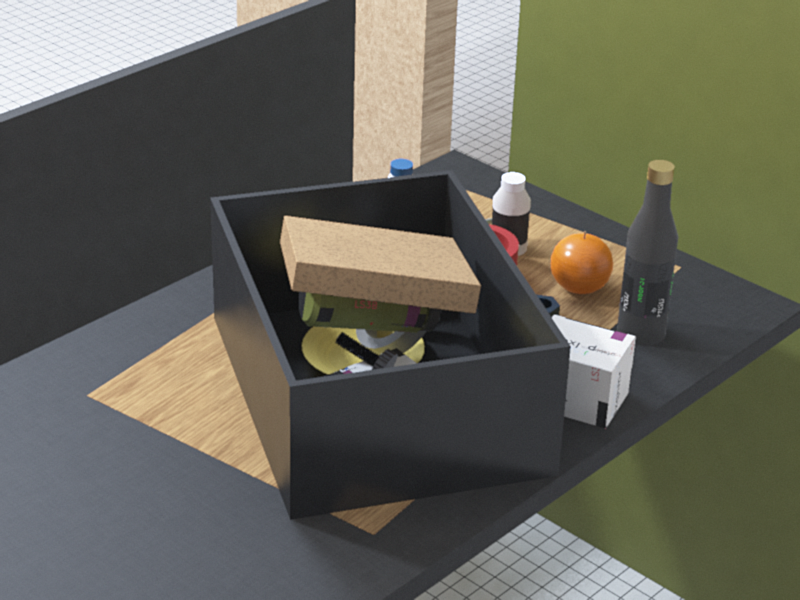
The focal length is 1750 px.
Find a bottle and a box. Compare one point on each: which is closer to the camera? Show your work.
Bottle: at (513, 208), depth ≈ 226.9 cm
Box: at (377, 265), depth ≈ 189.3 cm
Compare the depths: 189.3 < 226.9
Closer: box
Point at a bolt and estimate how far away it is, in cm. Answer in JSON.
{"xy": [367, 354], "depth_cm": 191.2}
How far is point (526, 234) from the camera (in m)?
2.304
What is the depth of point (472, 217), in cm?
206.3
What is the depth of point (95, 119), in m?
2.316
